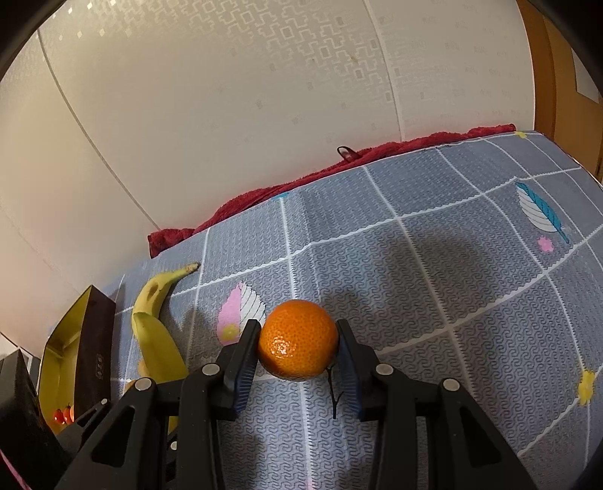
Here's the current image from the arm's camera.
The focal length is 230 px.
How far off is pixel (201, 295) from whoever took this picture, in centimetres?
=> Pixel (201, 295) sits about 22.1 centimetres away.
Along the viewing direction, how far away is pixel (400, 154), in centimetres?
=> Its depth is about 24.5 centimetres.
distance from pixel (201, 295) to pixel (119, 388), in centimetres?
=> I'd say 15.7 centimetres.
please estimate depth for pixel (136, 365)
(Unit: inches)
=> It's roughly 7.5 inches from the lens.
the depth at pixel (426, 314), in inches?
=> Its depth is about 5.1 inches.
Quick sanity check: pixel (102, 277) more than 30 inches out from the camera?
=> no
